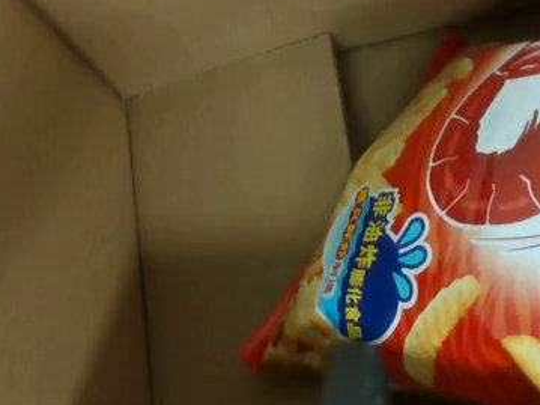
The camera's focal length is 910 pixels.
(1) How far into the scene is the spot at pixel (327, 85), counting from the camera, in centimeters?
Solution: I'd estimate 37.5 centimeters.
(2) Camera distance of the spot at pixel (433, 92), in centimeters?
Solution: Looks like 31.6 centimeters.
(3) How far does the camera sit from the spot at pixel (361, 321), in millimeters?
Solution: Its depth is about 283 millimeters.
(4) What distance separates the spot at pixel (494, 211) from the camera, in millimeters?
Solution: 260 millimeters from the camera.
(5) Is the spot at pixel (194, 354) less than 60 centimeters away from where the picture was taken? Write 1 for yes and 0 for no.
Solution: 1
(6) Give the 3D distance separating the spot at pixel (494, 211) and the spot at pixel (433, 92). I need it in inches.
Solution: Looks like 2.7 inches.
